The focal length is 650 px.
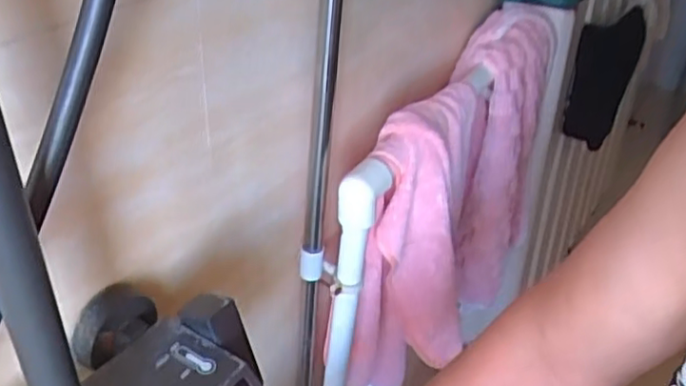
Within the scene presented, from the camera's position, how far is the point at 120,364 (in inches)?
16.23

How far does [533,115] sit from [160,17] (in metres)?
0.581

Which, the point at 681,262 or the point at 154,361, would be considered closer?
the point at 681,262

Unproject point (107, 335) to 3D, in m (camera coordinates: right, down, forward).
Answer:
(-0.155, 0.094, 0.427)

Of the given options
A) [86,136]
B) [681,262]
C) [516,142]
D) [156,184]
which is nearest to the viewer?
[681,262]

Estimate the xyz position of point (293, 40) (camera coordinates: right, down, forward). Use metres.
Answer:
(-0.043, -0.133, 0.571)

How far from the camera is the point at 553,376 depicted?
423 millimetres

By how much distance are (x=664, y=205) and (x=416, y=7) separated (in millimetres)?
603

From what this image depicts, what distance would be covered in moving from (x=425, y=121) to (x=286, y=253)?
192 millimetres

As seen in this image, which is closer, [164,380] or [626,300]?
[626,300]

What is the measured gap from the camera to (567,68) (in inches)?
38.31

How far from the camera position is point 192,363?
16.14 inches

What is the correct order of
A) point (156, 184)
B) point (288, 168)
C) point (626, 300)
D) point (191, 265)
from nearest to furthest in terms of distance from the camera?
point (626, 300), point (156, 184), point (191, 265), point (288, 168)

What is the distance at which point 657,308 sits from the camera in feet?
1.113

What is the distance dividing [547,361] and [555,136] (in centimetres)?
64.5

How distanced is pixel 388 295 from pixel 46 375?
459mm

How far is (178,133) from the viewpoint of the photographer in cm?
45.6

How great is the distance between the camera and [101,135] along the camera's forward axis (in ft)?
1.312

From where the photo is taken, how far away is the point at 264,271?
63.2 cm

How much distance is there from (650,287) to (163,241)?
0.320m

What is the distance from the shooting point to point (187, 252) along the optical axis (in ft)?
1.662

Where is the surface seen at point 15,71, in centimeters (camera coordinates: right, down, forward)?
(-17.3, -6.4, 34.2)

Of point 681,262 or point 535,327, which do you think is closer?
point 681,262
